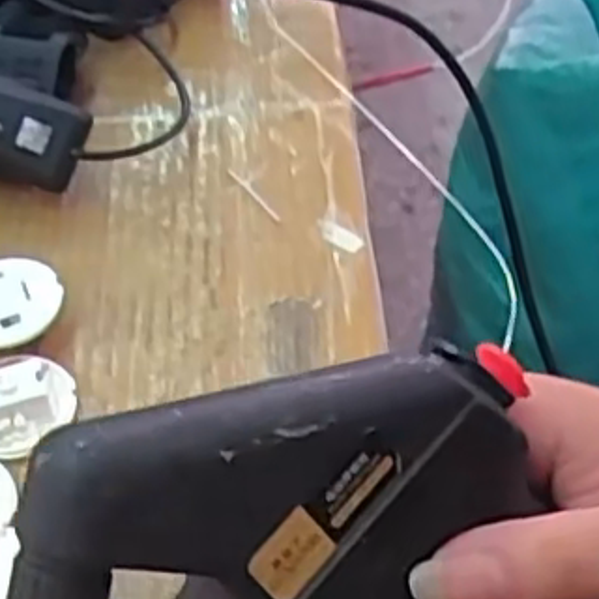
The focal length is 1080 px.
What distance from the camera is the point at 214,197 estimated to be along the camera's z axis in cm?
41.1

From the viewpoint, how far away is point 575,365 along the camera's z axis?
801 millimetres

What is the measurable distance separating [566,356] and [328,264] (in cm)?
45.3

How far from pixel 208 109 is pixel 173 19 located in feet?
0.19

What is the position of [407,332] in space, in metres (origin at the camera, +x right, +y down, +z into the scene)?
(0.135, 0.041, 1.389)

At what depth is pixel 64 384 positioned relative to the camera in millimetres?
347

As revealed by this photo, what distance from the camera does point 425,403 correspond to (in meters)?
0.24

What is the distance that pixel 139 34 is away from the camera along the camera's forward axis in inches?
18.17

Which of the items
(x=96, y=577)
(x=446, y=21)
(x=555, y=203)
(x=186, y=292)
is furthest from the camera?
(x=446, y=21)

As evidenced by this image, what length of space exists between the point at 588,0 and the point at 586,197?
0.797 ft

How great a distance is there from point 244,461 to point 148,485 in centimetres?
2.0

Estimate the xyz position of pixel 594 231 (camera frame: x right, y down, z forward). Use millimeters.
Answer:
(192, -45, 728)

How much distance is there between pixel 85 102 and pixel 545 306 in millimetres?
421

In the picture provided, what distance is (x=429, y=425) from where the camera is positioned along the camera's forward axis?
238 millimetres

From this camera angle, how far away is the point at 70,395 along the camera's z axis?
347 mm

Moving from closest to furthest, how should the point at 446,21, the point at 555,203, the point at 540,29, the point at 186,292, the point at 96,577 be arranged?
the point at 96,577, the point at 186,292, the point at 555,203, the point at 540,29, the point at 446,21

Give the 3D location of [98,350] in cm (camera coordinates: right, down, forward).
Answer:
(-6.8, 1.8, 36.5)

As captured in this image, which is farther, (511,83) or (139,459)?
(511,83)

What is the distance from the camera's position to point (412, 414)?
0.24m

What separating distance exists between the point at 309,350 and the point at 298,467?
0.14 meters

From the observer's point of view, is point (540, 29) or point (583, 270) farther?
point (540, 29)

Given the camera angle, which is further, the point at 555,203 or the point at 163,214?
the point at 555,203

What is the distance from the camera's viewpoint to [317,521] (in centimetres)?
22.7
